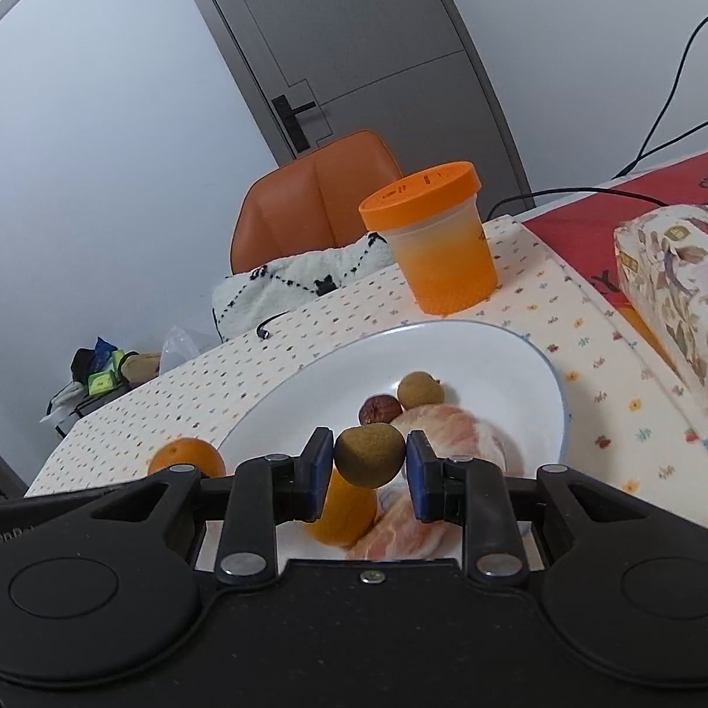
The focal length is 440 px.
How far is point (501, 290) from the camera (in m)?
0.359
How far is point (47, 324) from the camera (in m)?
1.770
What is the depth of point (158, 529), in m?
0.063
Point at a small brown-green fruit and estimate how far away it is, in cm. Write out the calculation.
Pixel: (369, 454)
Edges: (370, 424), (370, 489)
Size in pixels = 489 − 424 = 65 px
Real size ≈ 2.1 cm
Depth = focal length × real size / size in pixels = 440 × 2.1 / 65 = 14.2 cm
